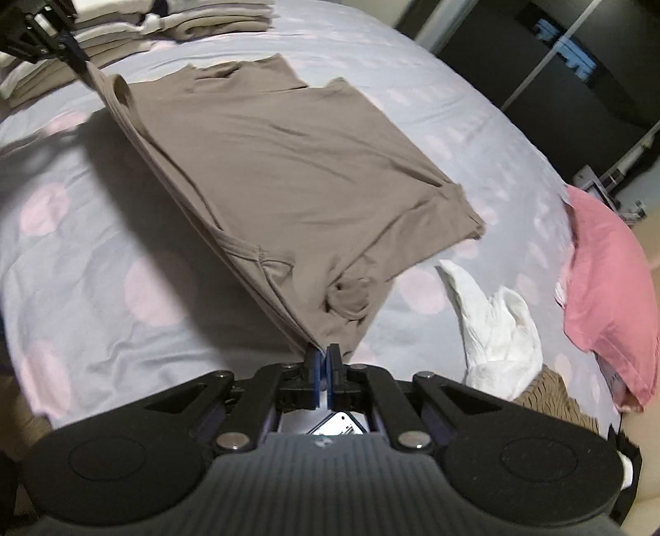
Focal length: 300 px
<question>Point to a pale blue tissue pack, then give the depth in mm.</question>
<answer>I can't answer that: there isn't a pale blue tissue pack in the photo.</answer>
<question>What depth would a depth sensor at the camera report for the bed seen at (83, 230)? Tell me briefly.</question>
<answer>226 mm, roughly.</answer>
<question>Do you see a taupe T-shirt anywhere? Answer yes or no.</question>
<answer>Yes.</answer>
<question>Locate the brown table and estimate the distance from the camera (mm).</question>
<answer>No brown table in view, so I can't say.</answer>
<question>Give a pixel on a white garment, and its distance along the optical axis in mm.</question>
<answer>(495, 330), 358 mm</answer>
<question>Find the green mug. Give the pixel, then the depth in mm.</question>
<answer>I can't find the green mug in this picture.</answer>
